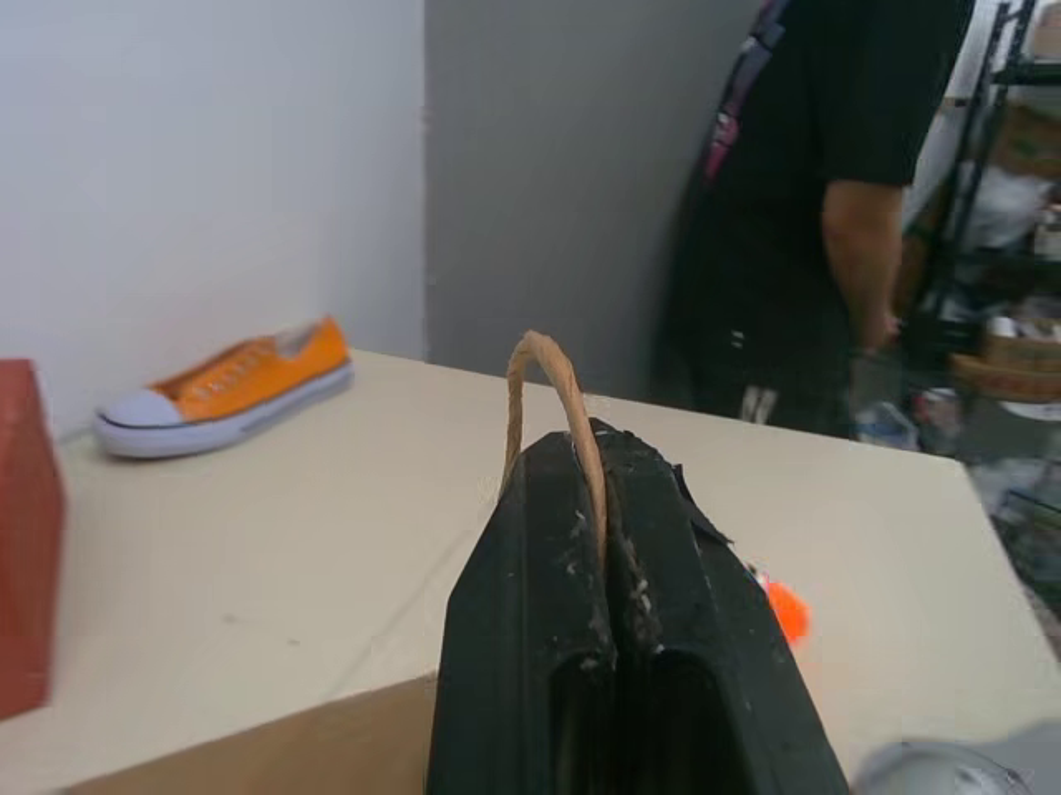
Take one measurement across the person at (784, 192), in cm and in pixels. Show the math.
Physical size ≈ 26.2 cm
Edges: (698, 172), (899, 220)
Size in pixels = √((899 - 698)² + (220 - 172)²) = 207 px
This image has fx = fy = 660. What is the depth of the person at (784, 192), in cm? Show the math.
Depth = focal length · physical size / size in pixels = 660 · 26.2 / 207 = 83.5 cm
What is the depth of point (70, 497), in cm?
47.9
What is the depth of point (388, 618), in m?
0.394
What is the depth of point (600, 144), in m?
0.921
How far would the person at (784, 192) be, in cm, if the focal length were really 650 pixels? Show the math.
Depth = focal length · physical size / size in pixels = 650 · 26.2 / 207 = 82.3 cm
